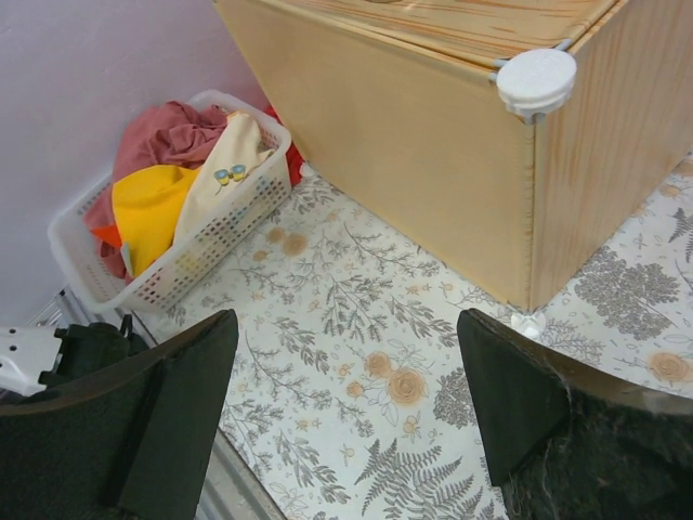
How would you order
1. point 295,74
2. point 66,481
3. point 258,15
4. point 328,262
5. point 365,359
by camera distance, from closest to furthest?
point 66,481, point 258,15, point 295,74, point 365,359, point 328,262

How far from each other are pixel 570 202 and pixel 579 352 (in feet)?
0.596

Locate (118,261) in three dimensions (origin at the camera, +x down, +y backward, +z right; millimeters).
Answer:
(-5, -620, -341)

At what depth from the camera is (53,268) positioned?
700 millimetres

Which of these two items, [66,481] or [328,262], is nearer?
[66,481]

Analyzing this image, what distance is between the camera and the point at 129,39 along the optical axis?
61.4 cm

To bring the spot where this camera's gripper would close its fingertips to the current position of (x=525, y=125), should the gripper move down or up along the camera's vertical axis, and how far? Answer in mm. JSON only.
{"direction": "up", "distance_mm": 95}

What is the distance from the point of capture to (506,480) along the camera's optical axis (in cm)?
10.5

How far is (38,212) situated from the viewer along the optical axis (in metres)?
0.645

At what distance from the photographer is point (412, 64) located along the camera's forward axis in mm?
270

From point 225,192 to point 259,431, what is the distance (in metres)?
0.309

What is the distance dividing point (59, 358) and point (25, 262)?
1.141ft

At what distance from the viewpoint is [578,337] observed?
0.433m

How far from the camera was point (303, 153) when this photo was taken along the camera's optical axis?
2.071ft

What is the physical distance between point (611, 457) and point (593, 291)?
449 millimetres

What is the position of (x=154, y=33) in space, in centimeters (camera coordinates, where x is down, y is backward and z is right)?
(-34.9, -63.1, -29.5)

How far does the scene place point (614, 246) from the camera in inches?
18.49

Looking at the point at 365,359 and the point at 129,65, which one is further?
the point at 129,65

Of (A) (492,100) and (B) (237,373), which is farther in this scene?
(B) (237,373)

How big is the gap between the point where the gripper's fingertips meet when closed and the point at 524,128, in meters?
0.160

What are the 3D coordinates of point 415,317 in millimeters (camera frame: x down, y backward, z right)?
(62, -499, 76)

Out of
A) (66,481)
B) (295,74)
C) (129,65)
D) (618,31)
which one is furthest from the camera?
(129,65)

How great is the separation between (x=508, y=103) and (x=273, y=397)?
1.358ft

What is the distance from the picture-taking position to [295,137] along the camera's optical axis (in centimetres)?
60.3

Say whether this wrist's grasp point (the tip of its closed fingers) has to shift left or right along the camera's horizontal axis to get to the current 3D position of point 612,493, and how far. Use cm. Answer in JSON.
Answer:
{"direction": "right", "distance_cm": 4.1}

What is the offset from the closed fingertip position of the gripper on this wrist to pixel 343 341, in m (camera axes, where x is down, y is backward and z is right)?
(0.074, -0.362, -0.007)

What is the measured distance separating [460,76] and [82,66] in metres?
0.587
